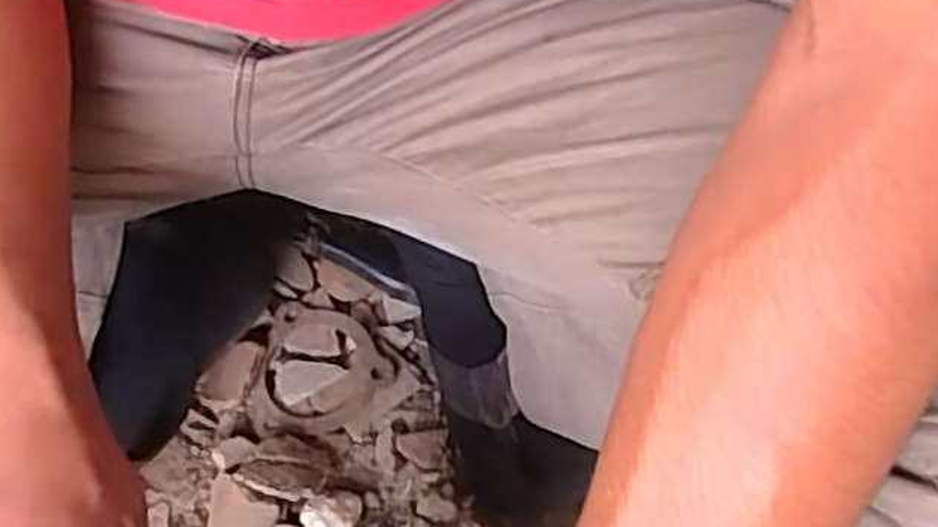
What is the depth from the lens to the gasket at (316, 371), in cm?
60.6
